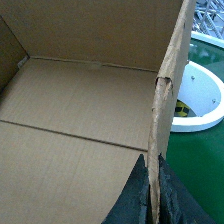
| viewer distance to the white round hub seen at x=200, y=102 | 0.943 metres |
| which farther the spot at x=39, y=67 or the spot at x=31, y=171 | the spot at x=39, y=67 |
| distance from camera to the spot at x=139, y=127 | 0.285 metres |
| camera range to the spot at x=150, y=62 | 0.325 metres |
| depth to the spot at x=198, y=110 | 0.957 metres |
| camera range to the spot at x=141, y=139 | 0.274 metres |
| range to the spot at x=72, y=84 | 0.350 metres |
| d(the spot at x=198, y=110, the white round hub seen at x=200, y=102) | 0.042 metres |
